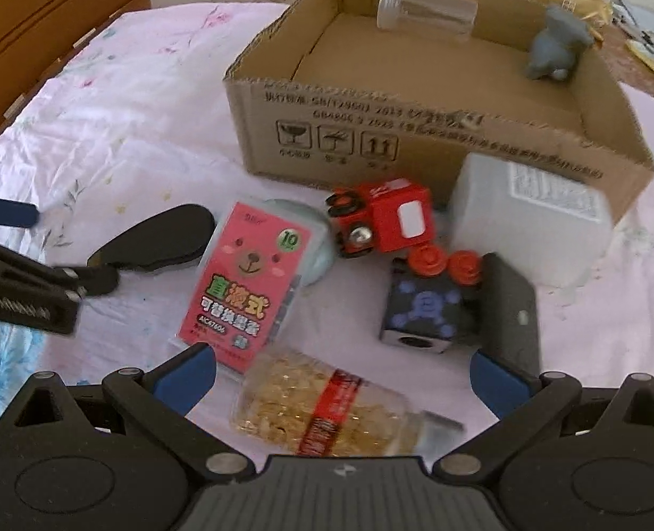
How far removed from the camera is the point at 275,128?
21.3cm

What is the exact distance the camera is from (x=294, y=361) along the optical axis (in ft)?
0.519

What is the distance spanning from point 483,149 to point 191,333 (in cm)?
17.7

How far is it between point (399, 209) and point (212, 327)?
108 mm

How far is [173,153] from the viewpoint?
0.267 metres

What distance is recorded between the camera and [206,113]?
28.7 cm

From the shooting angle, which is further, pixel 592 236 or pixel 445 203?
pixel 445 203

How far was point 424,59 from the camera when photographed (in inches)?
12.25

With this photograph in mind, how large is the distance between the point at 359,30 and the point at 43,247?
0.334 m

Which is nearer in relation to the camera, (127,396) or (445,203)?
(127,396)

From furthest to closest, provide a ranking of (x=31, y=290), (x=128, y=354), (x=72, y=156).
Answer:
1. (x=72, y=156)
2. (x=128, y=354)
3. (x=31, y=290)

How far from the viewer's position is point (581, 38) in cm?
24.5

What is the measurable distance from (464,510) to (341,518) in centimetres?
1.7

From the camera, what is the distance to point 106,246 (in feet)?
0.705

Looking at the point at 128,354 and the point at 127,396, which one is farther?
the point at 128,354

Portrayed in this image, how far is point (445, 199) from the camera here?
22.9 cm

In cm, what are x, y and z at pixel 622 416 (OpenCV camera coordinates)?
(5.9, 3.1, 5.9)

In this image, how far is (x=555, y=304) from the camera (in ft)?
0.682

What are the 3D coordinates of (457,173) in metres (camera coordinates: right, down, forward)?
(0.072, -0.051, 0.208)

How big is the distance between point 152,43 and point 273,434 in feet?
1.372

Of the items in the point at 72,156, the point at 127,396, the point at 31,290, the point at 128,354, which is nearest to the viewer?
the point at 127,396

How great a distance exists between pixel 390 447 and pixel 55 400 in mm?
114

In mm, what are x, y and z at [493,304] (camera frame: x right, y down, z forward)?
(78, 19, 174)
